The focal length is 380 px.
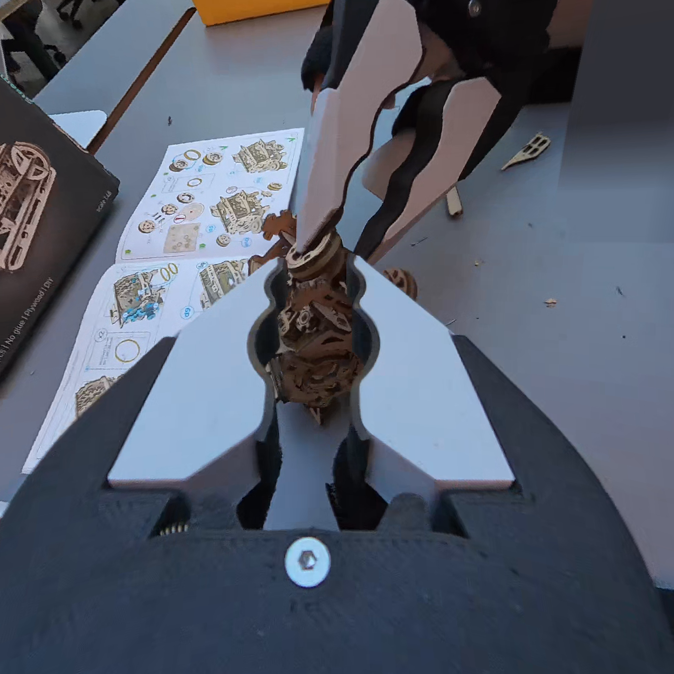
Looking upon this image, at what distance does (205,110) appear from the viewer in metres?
0.383

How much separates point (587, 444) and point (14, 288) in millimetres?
358

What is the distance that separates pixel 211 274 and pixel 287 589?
245 mm

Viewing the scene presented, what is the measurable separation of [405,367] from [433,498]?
2.8 cm

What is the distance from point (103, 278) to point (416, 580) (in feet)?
1.017

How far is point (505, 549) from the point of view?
60mm

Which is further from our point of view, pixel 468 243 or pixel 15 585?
pixel 468 243

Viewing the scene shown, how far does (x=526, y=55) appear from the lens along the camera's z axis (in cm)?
15.6

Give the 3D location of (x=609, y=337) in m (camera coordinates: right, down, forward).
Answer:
(0.143, -0.002, 0.211)

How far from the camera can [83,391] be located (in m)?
0.245

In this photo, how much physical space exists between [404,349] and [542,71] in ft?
1.070

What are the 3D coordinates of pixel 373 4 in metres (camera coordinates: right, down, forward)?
(0.013, -0.120, 0.126)

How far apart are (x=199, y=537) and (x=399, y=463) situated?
3.4 cm

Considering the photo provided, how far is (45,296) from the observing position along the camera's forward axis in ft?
0.897

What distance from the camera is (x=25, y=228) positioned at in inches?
10.18

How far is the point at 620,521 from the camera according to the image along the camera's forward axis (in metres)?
0.064

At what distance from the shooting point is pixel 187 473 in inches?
2.62

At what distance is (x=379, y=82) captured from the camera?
0.137 meters

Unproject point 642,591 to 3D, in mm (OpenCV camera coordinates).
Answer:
(40, 33, 57)

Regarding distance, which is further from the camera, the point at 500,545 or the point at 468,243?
the point at 468,243
